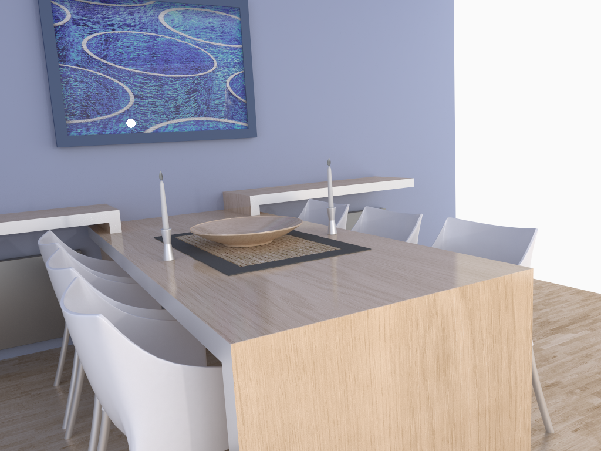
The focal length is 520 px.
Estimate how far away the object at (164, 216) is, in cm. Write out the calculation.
Endpoints: (161, 172), (168, 261)
Actual size ≈ 34.4 cm
Size in the image = sqrt((168 - 161)^2 + (261 - 172)^2) = 89 px
Depth = focal length * actual size / size in the image = 520 * 34.4 / 89 = 201.0 cm
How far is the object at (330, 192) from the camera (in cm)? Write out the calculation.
Endpoints: (328, 159), (332, 235)
Actual size ≈ 34.5 cm
Size in the image = sqrt((332 - 328)^2 + (235 - 159)^2) = 76 px
Depth = focal length * actual size / size in the image = 520 * 34.5 / 76 = 236.1 cm
